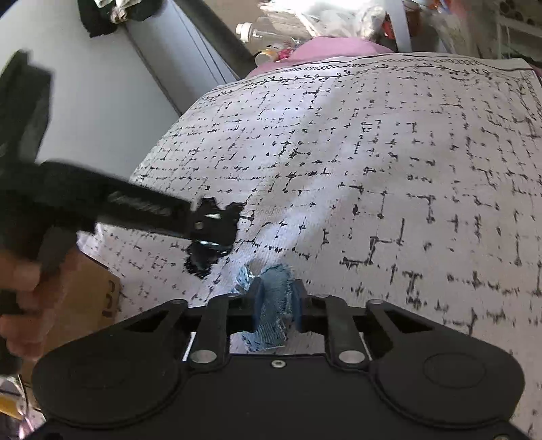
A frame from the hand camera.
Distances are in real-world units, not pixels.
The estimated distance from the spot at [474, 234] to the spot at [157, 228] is 20.7 centimeters.
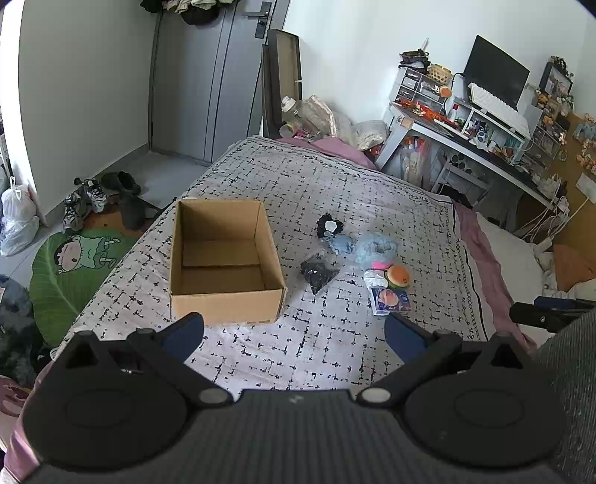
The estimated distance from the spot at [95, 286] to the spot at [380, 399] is 112.7 centimeters.
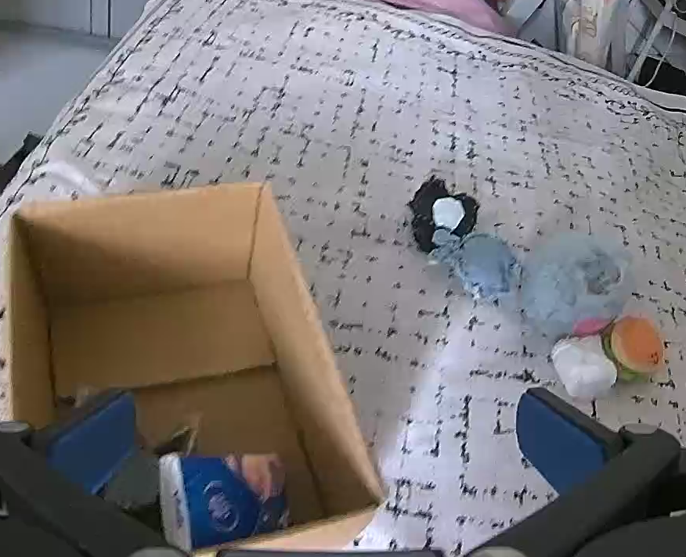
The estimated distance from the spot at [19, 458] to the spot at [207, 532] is 20.0 centimeters.
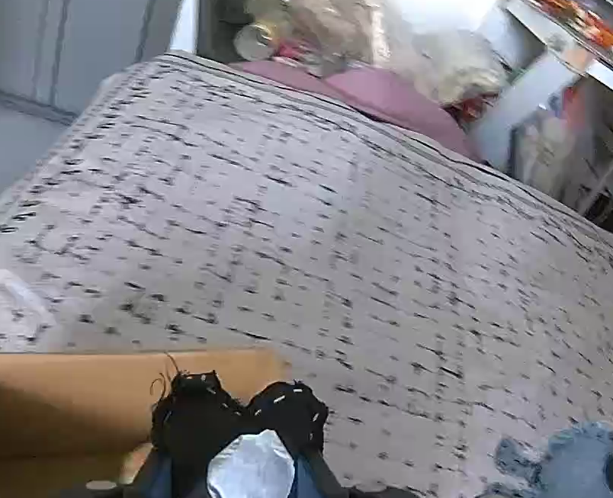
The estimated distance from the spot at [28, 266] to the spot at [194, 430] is 28.1 centimeters.
